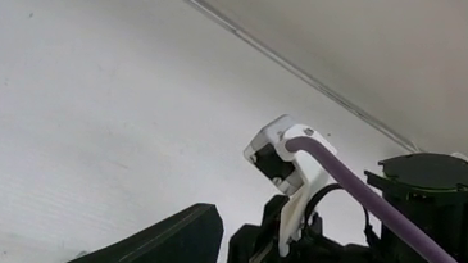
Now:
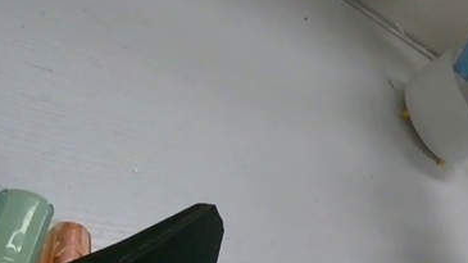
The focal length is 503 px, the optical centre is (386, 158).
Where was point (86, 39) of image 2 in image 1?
[153, 144]
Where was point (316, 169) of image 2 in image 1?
hidden
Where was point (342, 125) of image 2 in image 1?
[356, 225]
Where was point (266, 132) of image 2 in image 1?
hidden
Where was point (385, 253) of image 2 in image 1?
out of view
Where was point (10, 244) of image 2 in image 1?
out of view
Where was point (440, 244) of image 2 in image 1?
out of view
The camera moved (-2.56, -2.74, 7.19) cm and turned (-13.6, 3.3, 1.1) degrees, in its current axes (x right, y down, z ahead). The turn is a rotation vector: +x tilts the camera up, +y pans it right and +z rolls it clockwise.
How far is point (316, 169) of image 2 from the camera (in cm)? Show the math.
Same point in image 1: hidden, so can't triangulate
Estimated depth ≈ 48.3 cm
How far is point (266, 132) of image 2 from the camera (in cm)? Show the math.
Same point in image 1: hidden, so can't triangulate
Estimated depth ≈ 44.9 cm
